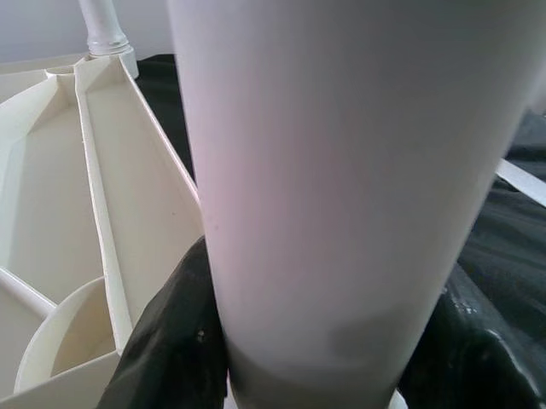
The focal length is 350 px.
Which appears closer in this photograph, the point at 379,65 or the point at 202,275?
the point at 379,65

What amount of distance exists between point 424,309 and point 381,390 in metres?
0.018

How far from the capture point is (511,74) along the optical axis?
0.045m

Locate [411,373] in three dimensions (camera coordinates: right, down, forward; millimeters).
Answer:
(26, 32, 63)

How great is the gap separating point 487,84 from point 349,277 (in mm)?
32

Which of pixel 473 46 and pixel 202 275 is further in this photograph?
pixel 202 275

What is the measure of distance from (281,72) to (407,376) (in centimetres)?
5.8

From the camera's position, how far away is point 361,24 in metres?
0.042

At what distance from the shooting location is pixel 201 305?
6.1 cm

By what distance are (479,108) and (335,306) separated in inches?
1.38

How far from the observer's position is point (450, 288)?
0.199ft

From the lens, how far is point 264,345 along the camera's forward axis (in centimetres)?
5.8

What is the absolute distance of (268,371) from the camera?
0.198 feet

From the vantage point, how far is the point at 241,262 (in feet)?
0.177

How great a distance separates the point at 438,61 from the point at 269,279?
38 millimetres

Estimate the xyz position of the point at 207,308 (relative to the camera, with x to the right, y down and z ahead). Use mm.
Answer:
(-11, 19, 61)

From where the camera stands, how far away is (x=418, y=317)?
0.187ft

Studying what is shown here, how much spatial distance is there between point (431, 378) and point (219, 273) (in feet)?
0.136

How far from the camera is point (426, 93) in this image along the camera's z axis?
4.5 centimetres

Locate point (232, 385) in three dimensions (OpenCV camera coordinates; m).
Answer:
(-0.008, 0.037, 0.068)
